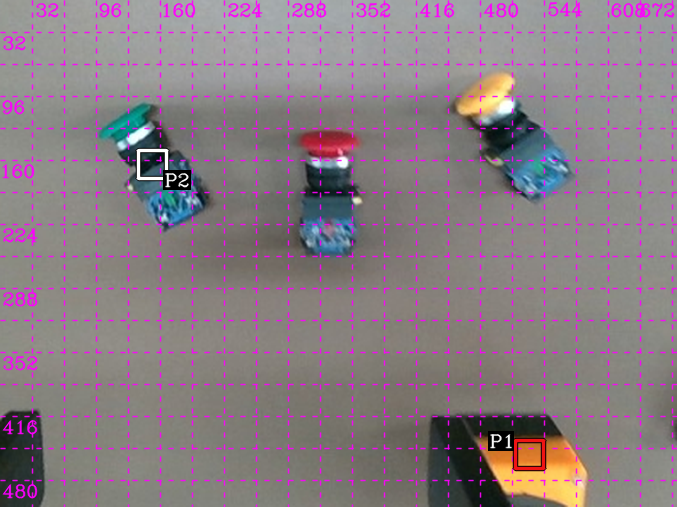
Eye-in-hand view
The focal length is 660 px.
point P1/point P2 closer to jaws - point P2
